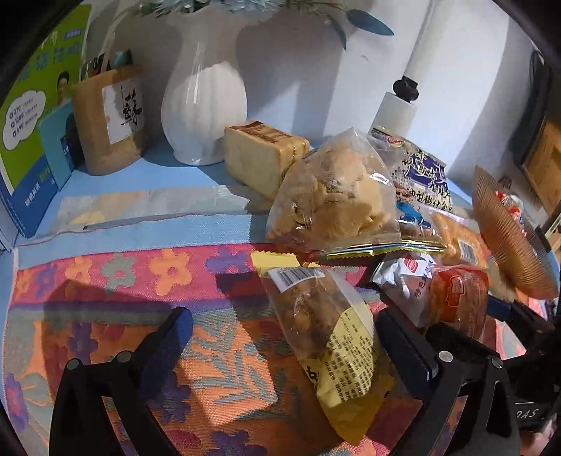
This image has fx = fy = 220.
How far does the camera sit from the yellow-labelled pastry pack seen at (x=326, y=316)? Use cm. The range from the camera to the yellow-labelled pastry pack seen at (x=326, y=316) is 8.4 cm.
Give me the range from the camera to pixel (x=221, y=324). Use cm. Looking through the camera, pixel (x=221, y=324) is about 10.4 cm away.
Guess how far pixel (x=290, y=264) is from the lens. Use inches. From the viewpoint of this photo, pixel (x=290, y=264) is 4.1 in away.
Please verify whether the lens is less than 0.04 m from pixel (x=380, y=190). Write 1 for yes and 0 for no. 0
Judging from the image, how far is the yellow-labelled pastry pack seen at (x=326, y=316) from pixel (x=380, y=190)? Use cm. Measured in 3D, the distance from the yellow-labelled pastry pack seen at (x=326, y=316) to pixel (x=380, y=190) is 7.0 cm.
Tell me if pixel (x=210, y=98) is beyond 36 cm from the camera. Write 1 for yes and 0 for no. 0
